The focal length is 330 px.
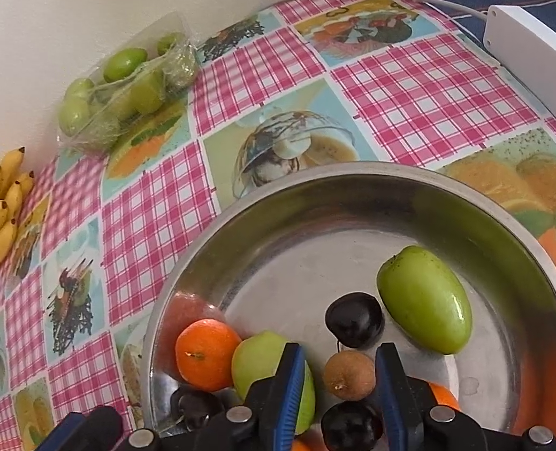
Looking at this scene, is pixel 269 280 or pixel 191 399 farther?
pixel 269 280

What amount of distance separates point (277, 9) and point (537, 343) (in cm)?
42.3

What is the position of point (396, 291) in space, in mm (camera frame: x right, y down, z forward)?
(54, 30, 140)

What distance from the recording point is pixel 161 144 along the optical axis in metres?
0.296

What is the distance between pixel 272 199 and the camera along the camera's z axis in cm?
18.5

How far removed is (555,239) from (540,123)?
0.093m

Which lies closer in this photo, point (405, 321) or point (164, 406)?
point (405, 321)

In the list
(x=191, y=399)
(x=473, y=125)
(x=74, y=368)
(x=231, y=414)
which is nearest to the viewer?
(x=231, y=414)

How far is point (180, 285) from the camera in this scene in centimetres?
18.6

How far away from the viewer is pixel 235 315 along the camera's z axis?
0.195m

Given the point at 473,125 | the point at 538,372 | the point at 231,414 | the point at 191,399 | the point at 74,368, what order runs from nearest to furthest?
the point at 231,414 → the point at 538,372 → the point at 191,399 → the point at 473,125 → the point at 74,368

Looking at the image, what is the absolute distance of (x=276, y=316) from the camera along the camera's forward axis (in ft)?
0.611

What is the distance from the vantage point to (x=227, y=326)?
176mm

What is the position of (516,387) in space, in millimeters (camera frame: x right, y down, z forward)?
(117, 79, 117)

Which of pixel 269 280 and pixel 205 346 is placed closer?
pixel 205 346

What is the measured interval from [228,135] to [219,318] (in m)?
0.148

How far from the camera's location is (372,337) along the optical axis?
5.96 inches

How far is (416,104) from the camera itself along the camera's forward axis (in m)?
0.214

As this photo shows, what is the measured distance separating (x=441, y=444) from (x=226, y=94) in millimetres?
304

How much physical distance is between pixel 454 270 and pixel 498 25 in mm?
210

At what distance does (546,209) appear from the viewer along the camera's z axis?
0.490 feet

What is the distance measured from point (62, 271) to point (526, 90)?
458mm

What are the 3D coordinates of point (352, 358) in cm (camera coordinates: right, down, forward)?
(3.3, 6.2, 14.0)
